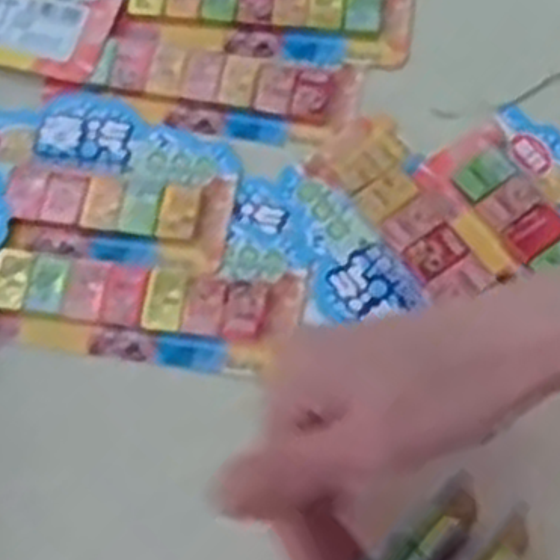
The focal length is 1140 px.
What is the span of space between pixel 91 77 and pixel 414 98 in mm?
150

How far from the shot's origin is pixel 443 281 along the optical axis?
1.582ft

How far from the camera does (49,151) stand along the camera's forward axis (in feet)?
1.707

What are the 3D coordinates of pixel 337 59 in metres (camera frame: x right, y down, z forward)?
(0.027, -0.104, 0.528)

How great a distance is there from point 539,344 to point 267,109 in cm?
20.0

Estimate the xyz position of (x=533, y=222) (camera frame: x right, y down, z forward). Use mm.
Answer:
(109, -25, 488)

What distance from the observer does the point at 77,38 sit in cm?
52.7

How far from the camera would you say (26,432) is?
1.598 feet

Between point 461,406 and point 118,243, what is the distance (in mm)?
193

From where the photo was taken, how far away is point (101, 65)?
525 mm

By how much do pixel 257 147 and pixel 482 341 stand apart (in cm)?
18.5

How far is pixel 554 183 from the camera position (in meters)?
0.503

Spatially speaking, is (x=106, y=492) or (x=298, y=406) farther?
(x=106, y=492)

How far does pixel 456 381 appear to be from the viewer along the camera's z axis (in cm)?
36.6

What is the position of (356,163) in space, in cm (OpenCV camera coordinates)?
(3.4, -5.2, 50.2)

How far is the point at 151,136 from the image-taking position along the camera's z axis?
20.41 inches

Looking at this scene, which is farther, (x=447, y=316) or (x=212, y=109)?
(x=212, y=109)

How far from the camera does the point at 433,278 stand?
48.3 centimetres

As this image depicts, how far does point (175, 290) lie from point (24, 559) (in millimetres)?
122

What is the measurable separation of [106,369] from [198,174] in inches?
3.71
